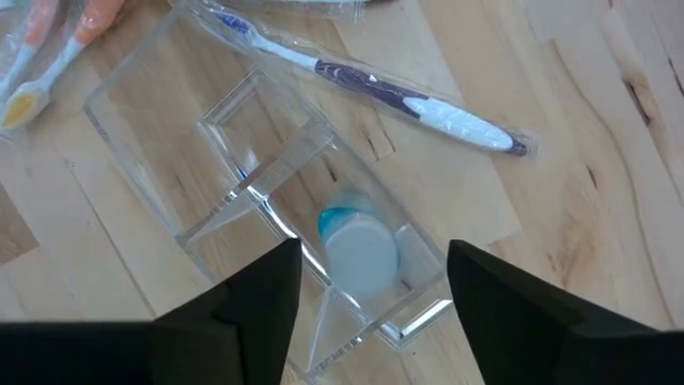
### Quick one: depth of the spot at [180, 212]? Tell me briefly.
It's roughly 20.3cm from the lens.

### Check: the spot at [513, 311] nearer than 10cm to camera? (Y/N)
Y

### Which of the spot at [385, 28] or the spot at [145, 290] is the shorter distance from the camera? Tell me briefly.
It's the spot at [385, 28].

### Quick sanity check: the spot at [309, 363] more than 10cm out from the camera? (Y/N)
Y

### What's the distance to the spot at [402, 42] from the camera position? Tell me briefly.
18.3cm, roughly.

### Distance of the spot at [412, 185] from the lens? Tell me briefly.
Somewhere near 19.4cm.

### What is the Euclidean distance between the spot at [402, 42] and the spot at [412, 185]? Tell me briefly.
~7.7cm

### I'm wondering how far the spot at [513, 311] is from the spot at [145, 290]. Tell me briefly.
Estimated: 21.2cm.

